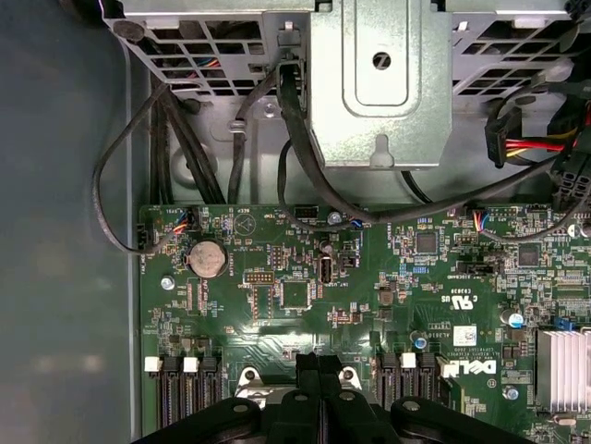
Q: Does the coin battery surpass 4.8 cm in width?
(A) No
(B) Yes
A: (A) No
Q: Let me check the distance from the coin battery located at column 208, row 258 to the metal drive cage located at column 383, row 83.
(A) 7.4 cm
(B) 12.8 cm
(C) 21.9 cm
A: (B) 12.8 cm
